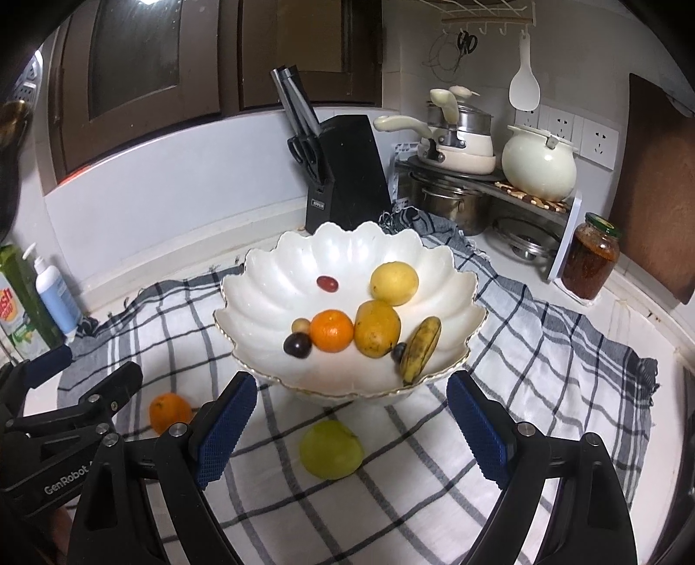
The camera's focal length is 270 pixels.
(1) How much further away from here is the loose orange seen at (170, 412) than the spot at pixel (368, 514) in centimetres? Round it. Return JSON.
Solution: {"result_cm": 3}
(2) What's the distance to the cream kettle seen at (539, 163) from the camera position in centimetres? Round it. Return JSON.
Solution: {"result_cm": 34}
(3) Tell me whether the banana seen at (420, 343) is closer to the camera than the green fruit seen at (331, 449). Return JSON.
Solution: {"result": false}
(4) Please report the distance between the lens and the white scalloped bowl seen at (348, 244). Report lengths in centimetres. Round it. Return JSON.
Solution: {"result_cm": 39}
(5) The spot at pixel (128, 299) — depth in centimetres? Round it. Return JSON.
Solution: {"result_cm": 37}
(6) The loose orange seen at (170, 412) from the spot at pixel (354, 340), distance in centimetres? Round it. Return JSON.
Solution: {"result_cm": 20}
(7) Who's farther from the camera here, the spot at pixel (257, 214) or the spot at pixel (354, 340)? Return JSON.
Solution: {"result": "spot at pixel (257, 214)"}
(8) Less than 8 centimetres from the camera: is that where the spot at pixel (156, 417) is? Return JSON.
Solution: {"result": false}
